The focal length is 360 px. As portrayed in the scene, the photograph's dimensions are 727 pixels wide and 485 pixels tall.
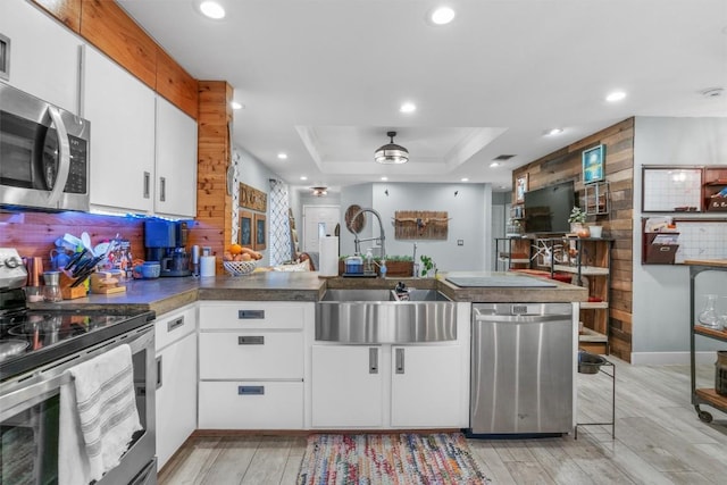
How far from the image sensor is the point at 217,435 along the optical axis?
2.14 metres

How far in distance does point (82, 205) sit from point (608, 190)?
4.62 meters

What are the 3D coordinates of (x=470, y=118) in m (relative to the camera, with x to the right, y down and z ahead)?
(1.12, -1.30, 3.76)

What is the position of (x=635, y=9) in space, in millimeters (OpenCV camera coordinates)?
(1469, -1257, 1939)

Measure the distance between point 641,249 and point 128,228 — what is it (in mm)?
4539

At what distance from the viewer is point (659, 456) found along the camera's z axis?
2.03 meters

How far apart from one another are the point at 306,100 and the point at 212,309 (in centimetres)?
207

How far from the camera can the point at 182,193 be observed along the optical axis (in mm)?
2574

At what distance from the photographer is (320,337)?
6.81 feet

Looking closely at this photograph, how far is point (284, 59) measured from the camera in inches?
98.7

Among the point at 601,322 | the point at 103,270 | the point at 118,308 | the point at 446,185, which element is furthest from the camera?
the point at 446,185

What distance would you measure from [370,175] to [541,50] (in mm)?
4686

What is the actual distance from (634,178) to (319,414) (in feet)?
12.2

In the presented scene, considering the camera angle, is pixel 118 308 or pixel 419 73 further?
pixel 419 73

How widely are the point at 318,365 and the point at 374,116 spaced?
260cm

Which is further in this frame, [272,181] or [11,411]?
[272,181]

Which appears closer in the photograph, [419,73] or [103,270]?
[103,270]

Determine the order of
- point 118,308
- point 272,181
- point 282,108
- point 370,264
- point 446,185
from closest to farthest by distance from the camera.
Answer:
point 118,308, point 370,264, point 282,108, point 272,181, point 446,185

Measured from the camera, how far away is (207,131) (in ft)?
9.21

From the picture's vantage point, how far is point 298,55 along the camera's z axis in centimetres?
245

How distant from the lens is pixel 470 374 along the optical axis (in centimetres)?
212

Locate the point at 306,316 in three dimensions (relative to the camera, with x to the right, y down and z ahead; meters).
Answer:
(-0.33, 0.43, 2.09)

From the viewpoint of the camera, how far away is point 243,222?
16.3 ft
